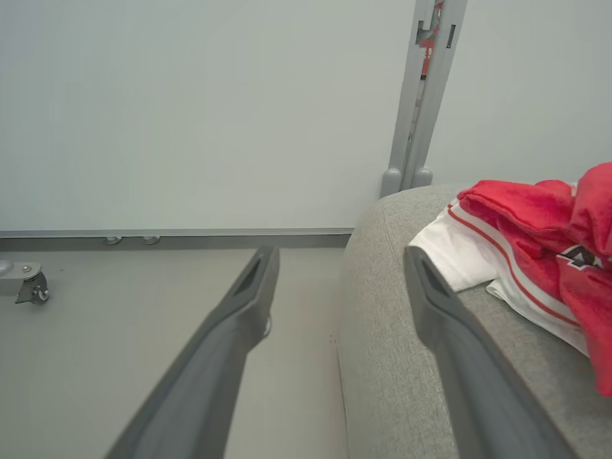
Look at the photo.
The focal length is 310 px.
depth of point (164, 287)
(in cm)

It's roughly 74.5 cm from the lens.

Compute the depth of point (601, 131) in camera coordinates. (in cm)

Maybe 62.0 cm.

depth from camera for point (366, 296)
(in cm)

It's roughly 32.0 cm from the lens.

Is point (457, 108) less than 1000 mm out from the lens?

Yes.

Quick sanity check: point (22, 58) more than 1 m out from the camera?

No.

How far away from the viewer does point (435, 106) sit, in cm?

It's about 60.6 cm away.

